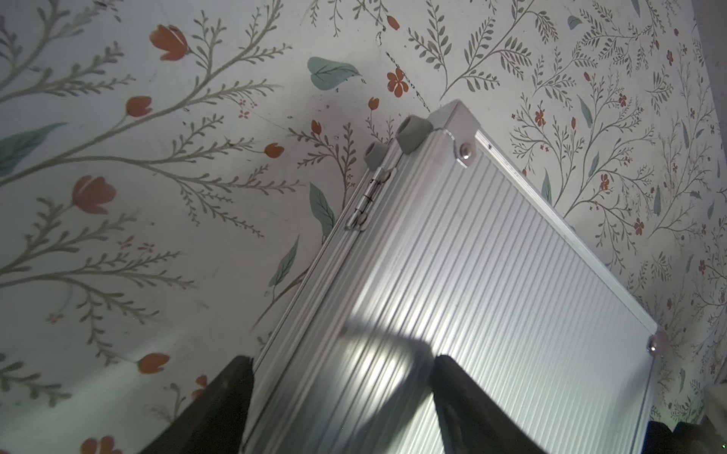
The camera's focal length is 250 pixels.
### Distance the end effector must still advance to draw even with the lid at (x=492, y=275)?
24 mm

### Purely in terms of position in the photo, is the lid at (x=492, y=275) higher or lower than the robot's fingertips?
higher

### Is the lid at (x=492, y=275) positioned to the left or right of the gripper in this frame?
right

